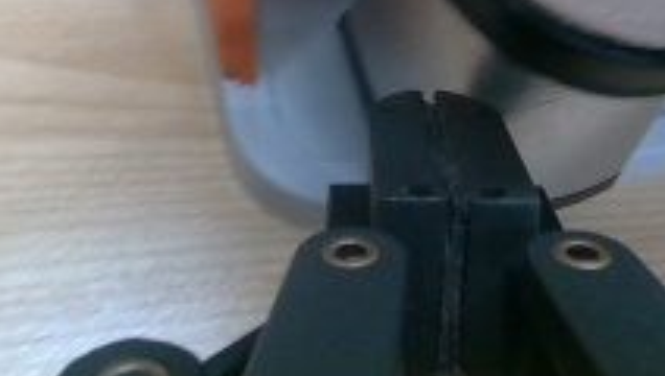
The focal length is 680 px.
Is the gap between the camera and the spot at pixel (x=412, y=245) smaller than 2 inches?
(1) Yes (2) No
2

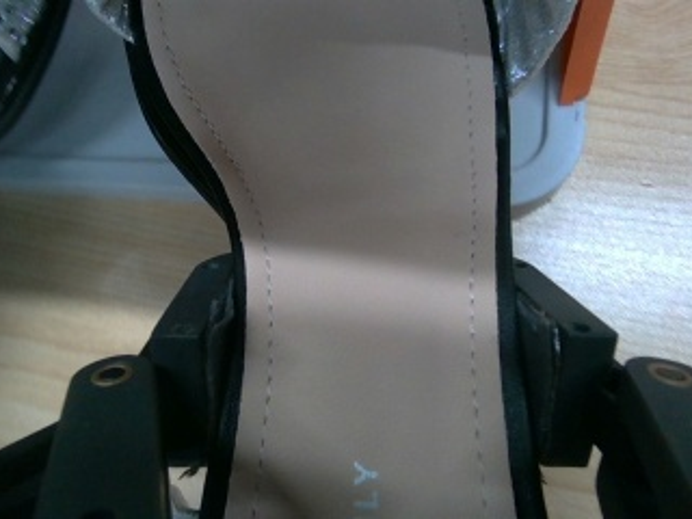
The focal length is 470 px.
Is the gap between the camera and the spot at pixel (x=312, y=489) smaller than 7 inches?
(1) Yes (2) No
1

